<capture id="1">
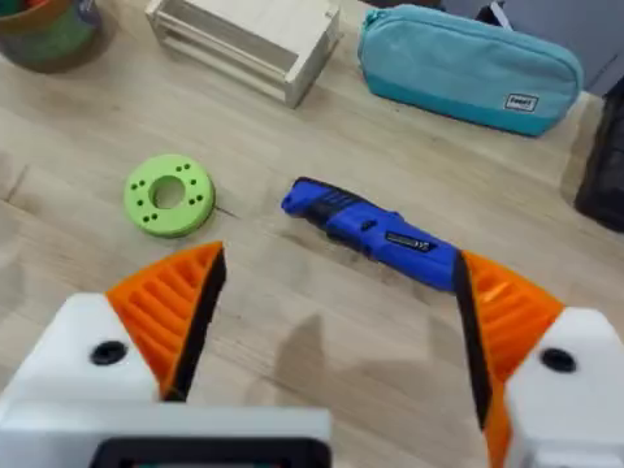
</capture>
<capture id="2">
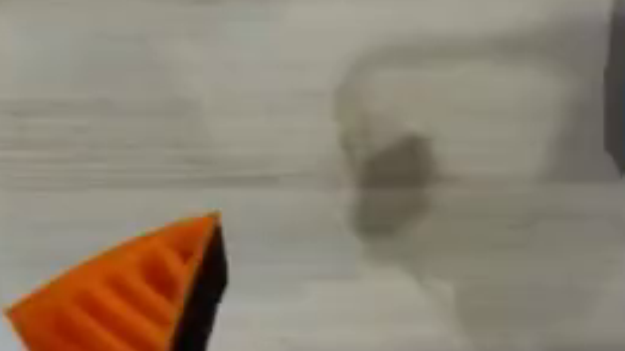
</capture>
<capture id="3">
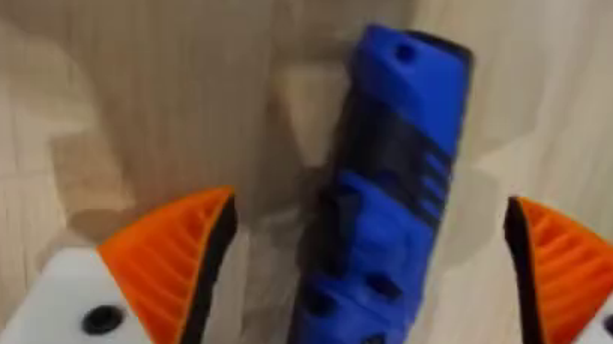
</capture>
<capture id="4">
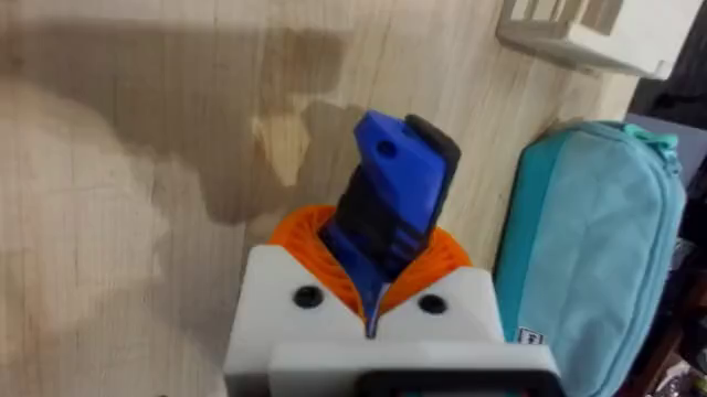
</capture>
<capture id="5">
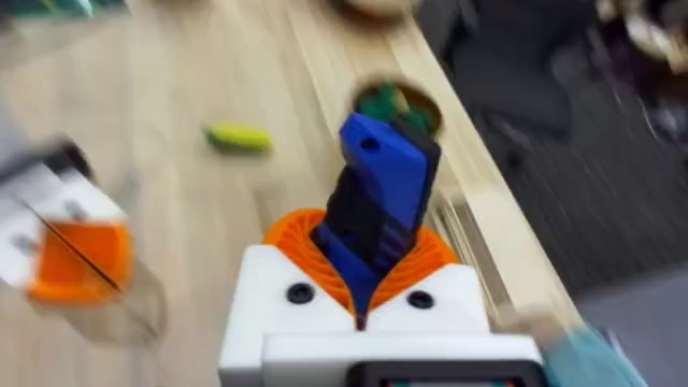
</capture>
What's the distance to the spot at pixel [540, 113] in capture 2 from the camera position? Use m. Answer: 0.414 meters
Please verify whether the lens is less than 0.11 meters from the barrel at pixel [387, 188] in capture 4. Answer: no
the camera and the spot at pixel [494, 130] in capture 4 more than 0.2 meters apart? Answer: yes
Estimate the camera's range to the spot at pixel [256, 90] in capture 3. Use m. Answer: 0.195 meters
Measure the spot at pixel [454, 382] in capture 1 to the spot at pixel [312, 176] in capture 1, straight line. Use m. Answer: 0.258 meters
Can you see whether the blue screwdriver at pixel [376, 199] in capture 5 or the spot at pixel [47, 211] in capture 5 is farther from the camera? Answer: the spot at pixel [47, 211] in capture 5
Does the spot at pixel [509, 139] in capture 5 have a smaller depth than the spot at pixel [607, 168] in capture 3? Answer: no
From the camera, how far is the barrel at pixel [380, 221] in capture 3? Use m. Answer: 0.183 meters
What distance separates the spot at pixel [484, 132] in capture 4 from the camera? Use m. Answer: 0.279 meters
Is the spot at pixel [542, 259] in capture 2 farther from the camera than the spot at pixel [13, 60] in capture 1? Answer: no
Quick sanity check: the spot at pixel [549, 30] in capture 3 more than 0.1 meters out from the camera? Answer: yes
